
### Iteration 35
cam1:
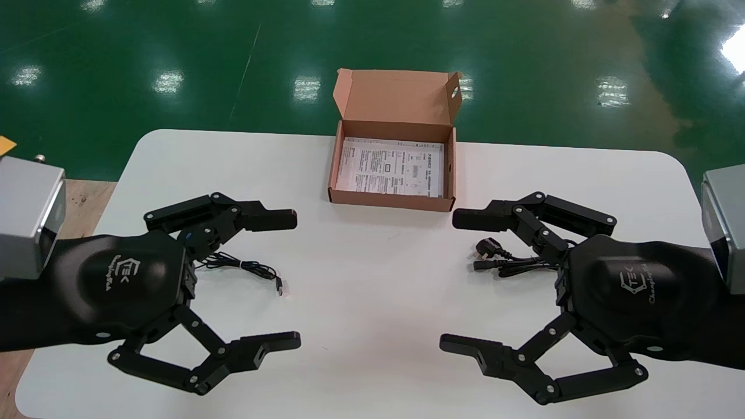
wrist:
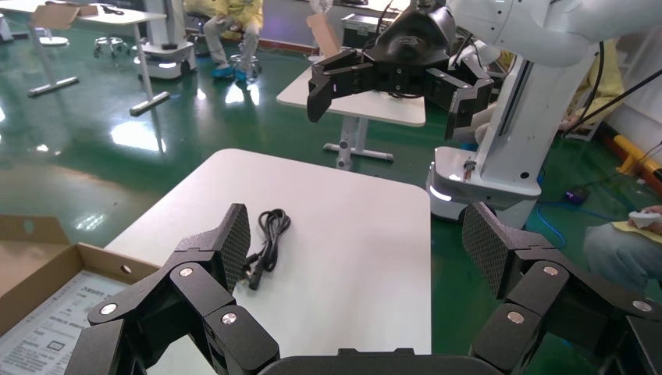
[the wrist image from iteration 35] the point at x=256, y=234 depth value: 0.69 m

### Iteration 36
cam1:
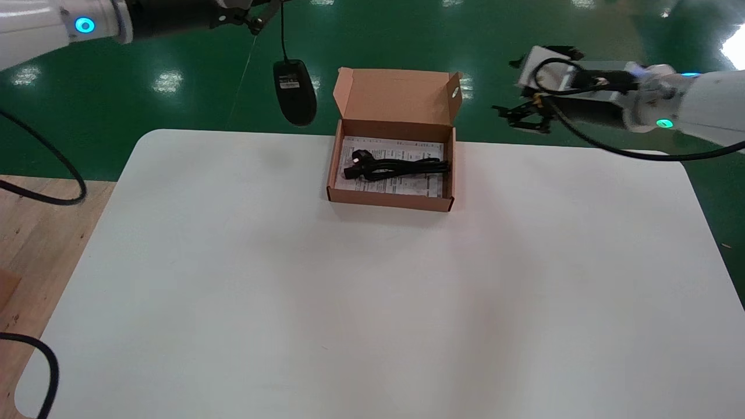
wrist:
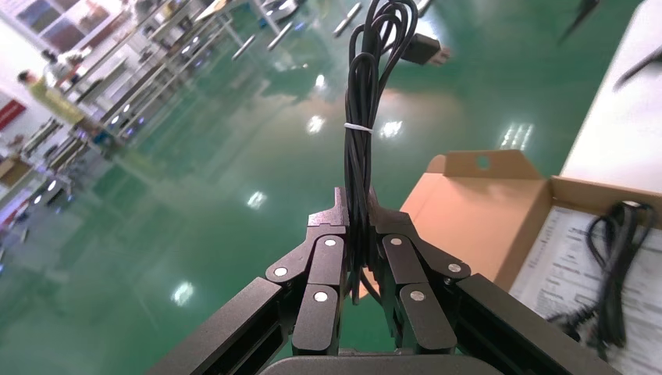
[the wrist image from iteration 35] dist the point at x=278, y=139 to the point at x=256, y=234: 2.00 m
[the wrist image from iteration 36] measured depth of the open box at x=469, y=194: 0.54 m
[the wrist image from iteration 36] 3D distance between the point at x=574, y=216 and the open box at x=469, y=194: 0.14 m
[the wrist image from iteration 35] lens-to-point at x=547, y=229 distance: 2.10 m
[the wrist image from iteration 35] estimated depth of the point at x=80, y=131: 2.41 m
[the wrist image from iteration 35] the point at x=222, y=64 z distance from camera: 3.68 m
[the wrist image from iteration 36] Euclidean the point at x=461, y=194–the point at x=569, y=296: 0.20 m
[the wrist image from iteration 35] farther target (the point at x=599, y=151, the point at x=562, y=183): the point at x=599, y=151
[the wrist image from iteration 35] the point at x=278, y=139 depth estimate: 2.61 m
